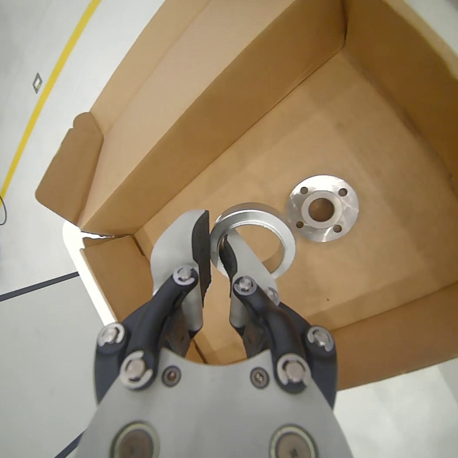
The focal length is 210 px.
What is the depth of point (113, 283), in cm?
23.5
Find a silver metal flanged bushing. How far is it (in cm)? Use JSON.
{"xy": [337, 197], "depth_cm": 15.5}
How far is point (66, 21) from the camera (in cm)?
131.0
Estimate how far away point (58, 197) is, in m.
0.237
